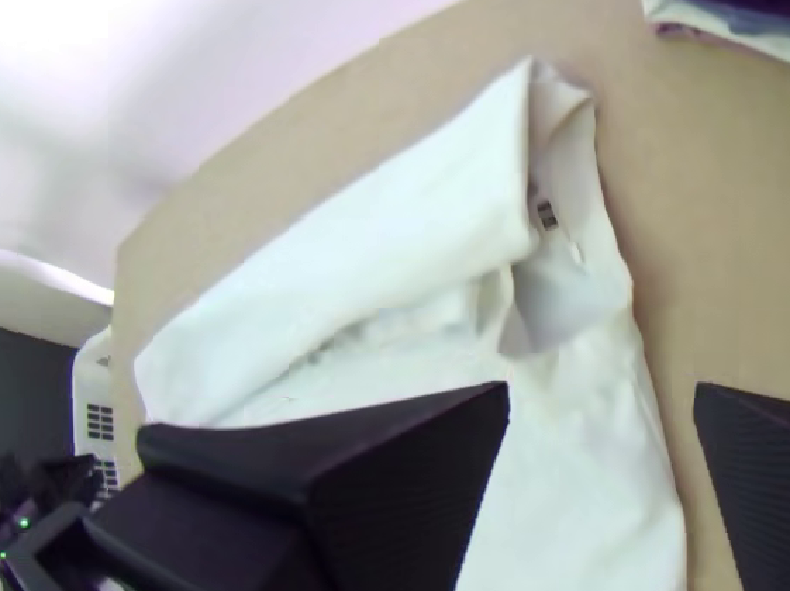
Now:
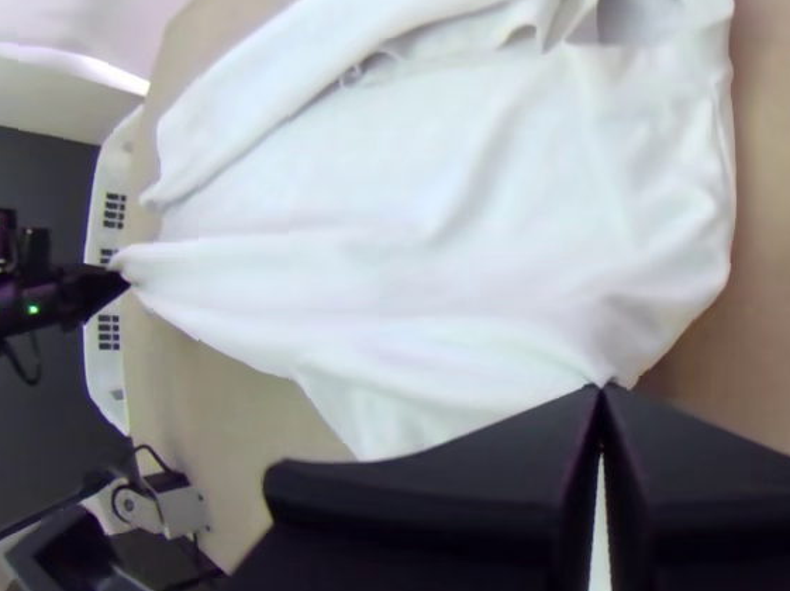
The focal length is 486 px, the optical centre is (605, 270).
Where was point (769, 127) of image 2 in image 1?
[683, 380]
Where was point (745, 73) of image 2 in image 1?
[654, 332]
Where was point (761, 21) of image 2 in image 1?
[660, 279]
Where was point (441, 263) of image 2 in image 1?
hidden
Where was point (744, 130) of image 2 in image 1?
[662, 388]
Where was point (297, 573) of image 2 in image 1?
on the gripper
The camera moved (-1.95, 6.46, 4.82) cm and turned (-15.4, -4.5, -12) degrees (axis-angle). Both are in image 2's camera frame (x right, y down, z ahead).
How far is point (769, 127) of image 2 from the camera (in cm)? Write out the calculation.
In image 1: (683, 380)
Lens distortion: too large to triangulate
Depth by eye: about 20.2 cm
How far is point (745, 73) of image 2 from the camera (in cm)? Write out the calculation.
In image 1: (654, 332)
Lens distortion: too large to triangulate
Depth by eye: about 20.6 cm
